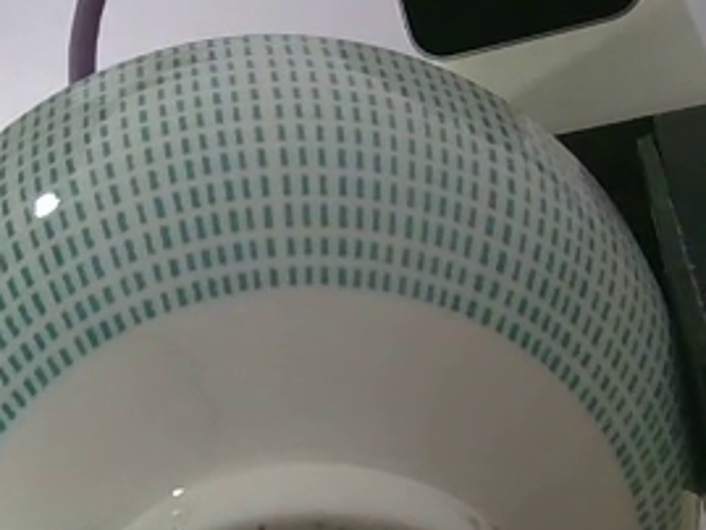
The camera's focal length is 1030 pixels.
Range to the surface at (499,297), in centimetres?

10.4 centimetres

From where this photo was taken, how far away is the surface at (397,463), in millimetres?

94 millimetres

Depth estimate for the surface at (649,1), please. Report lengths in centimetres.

18.3 centimetres

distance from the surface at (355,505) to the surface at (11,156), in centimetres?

5.6 centimetres

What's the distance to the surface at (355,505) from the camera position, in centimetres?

8.5 centimetres

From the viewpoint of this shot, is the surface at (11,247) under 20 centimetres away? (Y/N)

Y

